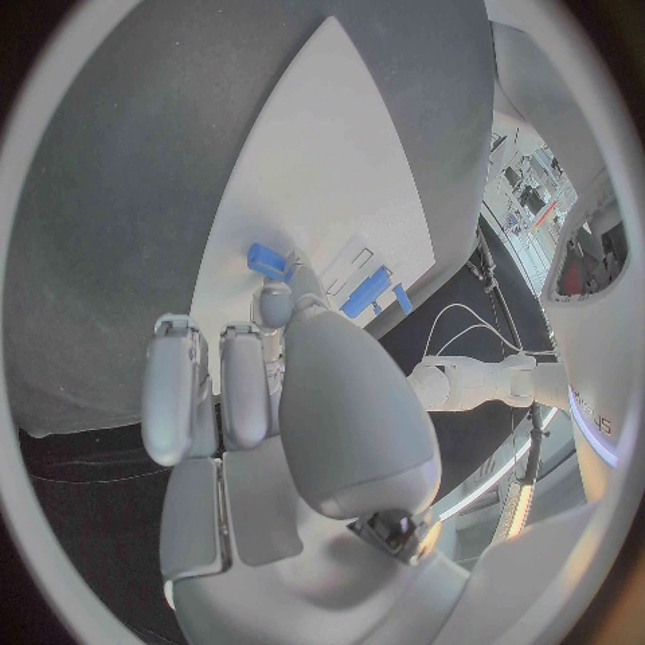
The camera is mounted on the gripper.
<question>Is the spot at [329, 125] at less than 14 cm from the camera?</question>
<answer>yes</answer>
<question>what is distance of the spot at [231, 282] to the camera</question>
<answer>12.5 cm</answer>
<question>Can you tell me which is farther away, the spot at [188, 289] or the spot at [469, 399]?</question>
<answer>the spot at [469, 399]</answer>
